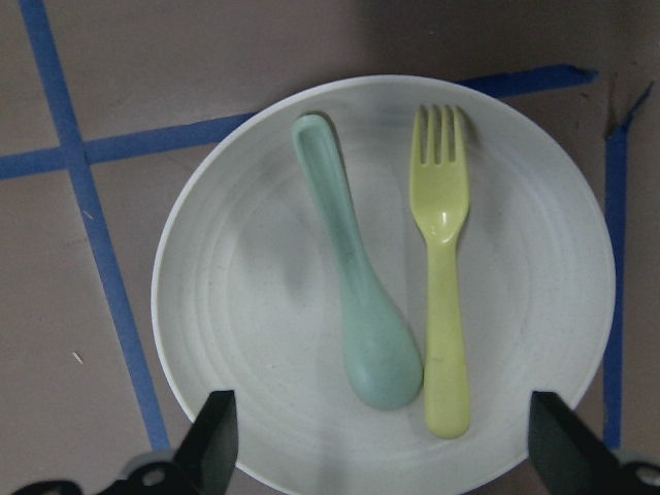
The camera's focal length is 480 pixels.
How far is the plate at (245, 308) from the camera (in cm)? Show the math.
Real size ≈ 20.6 cm
Opposite edges: (153, 285), (614, 285)
Size in pixels = 614 − 153 = 461 px
Depth = focal length × real size ÷ size in pixels = 480 × 20.6 ÷ 461 = 21.4 cm
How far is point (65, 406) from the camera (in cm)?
24.2
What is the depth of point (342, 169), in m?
0.21
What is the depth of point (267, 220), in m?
0.22
